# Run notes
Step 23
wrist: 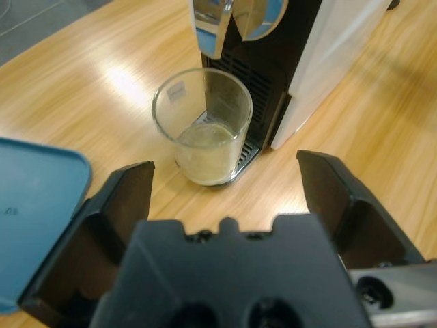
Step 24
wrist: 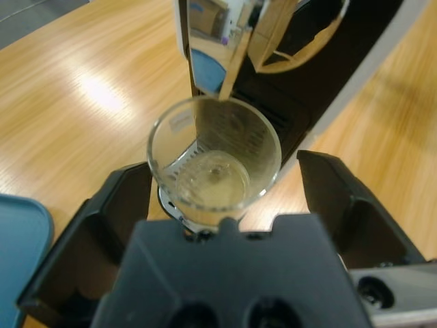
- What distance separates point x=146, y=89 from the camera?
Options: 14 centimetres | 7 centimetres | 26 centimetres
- 26 centimetres
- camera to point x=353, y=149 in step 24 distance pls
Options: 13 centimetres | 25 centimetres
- 25 centimetres
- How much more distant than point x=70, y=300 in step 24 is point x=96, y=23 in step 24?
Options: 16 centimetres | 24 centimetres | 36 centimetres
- 24 centimetres
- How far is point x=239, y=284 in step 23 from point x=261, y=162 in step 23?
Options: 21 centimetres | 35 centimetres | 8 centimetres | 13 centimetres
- 21 centimetres
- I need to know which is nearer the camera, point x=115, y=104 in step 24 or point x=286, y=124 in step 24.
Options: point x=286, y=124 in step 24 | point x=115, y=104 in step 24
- point x=286, y=124 in step 24
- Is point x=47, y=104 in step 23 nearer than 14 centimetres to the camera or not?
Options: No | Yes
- No
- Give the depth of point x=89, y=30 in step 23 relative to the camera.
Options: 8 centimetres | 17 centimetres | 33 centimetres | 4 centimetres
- 33 centimetres
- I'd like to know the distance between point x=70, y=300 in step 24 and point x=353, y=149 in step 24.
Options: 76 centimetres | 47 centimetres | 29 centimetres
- 29 centimetres
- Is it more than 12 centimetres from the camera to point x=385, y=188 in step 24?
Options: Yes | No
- Yes
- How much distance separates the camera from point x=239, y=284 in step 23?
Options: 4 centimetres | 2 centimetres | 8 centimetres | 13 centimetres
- 4 centimetres
